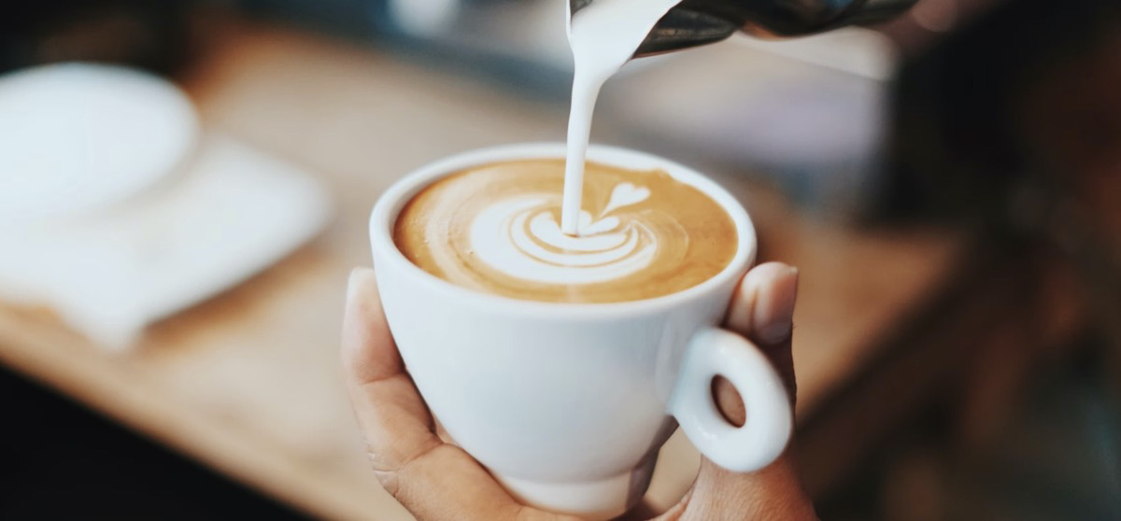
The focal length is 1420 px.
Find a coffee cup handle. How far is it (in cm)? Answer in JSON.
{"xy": [750, 388], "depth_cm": 30.6}
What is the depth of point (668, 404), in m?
0.332
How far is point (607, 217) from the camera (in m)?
0.365
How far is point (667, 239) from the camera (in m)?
0.354
